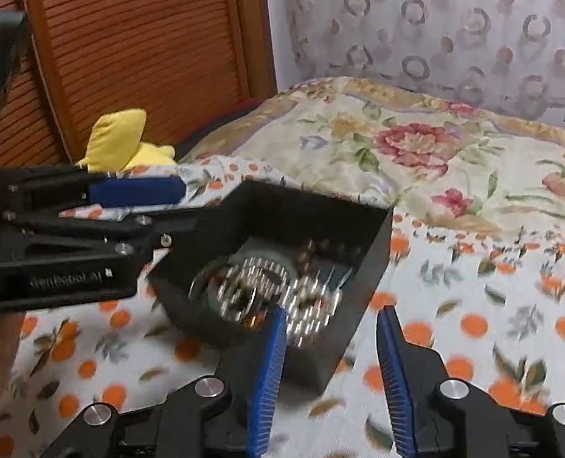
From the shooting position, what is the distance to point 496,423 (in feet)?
0.204

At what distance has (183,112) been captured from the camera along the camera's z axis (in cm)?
112.6

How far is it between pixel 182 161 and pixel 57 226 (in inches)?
36.24

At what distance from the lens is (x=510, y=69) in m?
1.539

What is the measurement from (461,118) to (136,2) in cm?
107.3

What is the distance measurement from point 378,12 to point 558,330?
201.7cm

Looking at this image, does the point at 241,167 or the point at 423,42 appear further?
the point at 423,42

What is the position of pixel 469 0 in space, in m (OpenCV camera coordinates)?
(0.896, -1.157, 1.450)

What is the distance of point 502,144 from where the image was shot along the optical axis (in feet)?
3.168

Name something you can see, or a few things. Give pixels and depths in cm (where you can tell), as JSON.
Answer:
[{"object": "orange-print cloth", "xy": [547, 362], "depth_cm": 19.6}, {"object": "open black jewelry box", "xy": [364, 256]}]

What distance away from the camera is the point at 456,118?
3.660 ft

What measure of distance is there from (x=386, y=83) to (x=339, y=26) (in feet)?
1.448

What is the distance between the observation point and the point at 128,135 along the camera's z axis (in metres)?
0.638

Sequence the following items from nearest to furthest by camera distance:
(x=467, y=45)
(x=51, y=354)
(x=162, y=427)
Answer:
(x=162, y=427) < (x=51, y=354) < (x=467, y=45)

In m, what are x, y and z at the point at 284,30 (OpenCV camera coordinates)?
(-0.016, -1.239, 2.118)

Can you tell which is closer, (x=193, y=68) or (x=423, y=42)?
(x=193, y=68)

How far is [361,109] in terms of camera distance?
121.5cm

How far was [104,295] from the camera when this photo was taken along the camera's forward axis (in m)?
0.124
